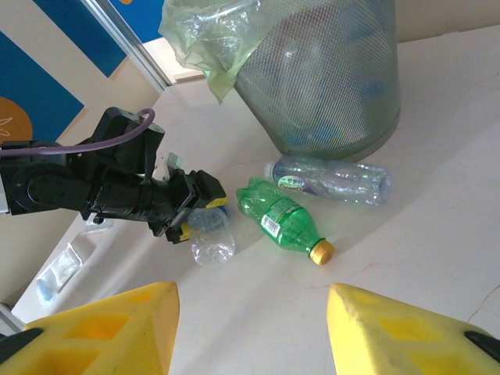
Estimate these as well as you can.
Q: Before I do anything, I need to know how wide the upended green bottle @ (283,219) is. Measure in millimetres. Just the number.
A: 56
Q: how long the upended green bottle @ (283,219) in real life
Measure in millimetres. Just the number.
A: 154
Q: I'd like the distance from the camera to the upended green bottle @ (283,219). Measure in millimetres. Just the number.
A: 396
